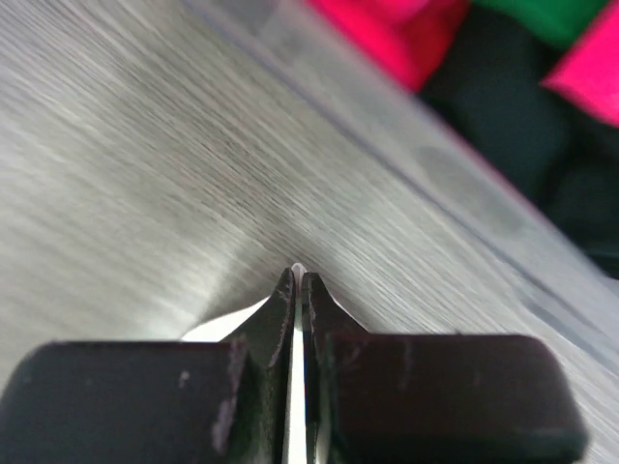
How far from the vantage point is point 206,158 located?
0.508ft

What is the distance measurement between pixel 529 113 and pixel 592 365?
0.715 feet

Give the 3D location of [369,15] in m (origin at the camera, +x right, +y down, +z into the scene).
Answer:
(0.017, -0.061, 0.105)

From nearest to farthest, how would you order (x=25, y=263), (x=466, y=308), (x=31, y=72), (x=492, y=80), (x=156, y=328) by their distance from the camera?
(x=492, y=80) < (x=31, y=72) < (x=25, y=263) < (x=156, y=328) < (x=466, y=308)

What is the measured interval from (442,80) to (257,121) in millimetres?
74

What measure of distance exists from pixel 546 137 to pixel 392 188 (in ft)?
0.21

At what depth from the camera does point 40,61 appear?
0.433 feet

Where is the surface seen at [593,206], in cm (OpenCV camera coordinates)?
(9.8, -1.0, 13.0)

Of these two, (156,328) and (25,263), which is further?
(156,328)

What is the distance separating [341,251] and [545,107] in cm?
10.0

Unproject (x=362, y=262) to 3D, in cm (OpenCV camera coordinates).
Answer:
(2.5, 1.4, 18.7)

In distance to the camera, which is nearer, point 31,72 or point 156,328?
point 31,72

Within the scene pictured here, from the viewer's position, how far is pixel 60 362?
3.3 cm

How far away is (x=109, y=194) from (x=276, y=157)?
0.07m

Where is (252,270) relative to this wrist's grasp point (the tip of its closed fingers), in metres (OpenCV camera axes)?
(-0.023, -0.001, 0.028)

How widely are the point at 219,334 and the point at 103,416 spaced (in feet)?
0.52

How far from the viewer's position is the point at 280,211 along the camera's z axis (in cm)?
16.9

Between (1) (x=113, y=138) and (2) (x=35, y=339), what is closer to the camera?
(1) (x=113, y=138)

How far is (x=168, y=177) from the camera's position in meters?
0.15

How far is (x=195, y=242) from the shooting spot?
0.17 m

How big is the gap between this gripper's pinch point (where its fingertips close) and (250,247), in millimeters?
36

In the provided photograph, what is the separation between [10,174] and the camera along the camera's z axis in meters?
0.14

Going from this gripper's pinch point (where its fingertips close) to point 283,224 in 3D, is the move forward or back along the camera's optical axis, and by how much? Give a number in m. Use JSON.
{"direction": "forward", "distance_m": 0.023}

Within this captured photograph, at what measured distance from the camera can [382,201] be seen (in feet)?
0.58

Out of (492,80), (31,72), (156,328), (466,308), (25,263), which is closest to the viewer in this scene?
(492,80)

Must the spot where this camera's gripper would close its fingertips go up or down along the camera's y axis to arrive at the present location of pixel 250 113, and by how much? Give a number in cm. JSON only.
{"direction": "up", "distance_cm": 6.7}

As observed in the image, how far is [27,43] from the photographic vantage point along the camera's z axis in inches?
5.10
